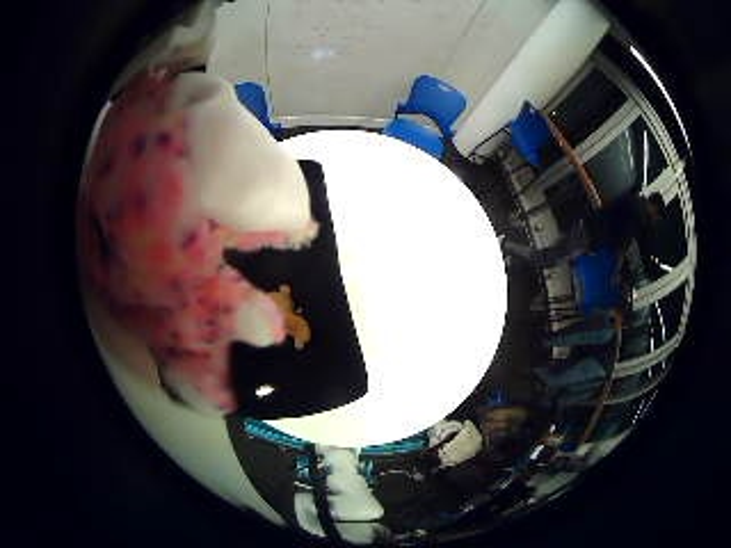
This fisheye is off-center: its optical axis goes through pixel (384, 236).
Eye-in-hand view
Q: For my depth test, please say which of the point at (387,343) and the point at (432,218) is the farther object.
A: The point at (432,218)
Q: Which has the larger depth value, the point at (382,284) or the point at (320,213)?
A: The point at (382,284)
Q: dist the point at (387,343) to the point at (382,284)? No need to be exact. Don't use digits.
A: Sixteen centimetres
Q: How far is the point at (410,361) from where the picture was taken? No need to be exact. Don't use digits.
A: Thirty-eight centimetres
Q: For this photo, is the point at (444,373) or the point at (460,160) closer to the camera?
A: The point at (444,373)
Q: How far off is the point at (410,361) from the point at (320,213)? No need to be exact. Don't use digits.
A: Forty-five centimetres
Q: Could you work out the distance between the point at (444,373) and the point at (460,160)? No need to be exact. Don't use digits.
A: Two hundred twenty-six centimetres
